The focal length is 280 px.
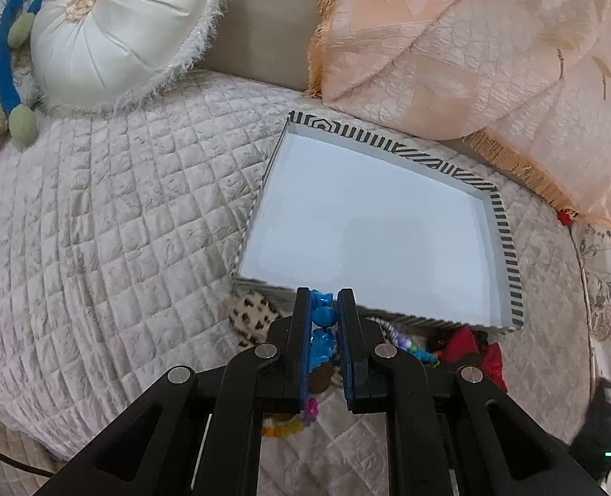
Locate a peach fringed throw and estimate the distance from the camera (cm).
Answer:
[486, 38], 26.7 cm

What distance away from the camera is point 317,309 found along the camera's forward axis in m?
0.118

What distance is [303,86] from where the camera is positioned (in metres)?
0.431

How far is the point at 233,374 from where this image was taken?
0.070m

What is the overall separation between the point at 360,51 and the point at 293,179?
218mm

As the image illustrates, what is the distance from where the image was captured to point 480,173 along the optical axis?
423mm

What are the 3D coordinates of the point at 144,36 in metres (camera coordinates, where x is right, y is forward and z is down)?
(-0.214, 0.241, -0.266)

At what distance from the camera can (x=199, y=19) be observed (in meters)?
0.266

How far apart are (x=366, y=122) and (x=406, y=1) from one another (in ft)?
0.689

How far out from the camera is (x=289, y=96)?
1.347ft

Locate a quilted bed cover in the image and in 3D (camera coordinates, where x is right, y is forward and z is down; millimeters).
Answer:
(121,206), at (-203, 260, -42)

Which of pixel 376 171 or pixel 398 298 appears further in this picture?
pixel 376 171

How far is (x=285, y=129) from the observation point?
1.068 ft

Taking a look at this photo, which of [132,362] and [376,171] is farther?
[376,171]

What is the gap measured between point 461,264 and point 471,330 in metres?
0.096

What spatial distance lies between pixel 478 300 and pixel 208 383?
1.080 ft

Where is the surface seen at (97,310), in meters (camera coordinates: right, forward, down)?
(-0.195, 0.207, 0.061)

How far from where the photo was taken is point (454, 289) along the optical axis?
11.66 inches

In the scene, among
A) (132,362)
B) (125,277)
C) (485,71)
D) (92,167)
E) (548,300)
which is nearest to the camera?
(132,362)

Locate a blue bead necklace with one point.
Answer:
(324, 318)

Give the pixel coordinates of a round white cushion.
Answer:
(121,19)

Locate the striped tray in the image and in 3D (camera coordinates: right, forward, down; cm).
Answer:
(504, 225), at (28.0, 32.5, -2.9)
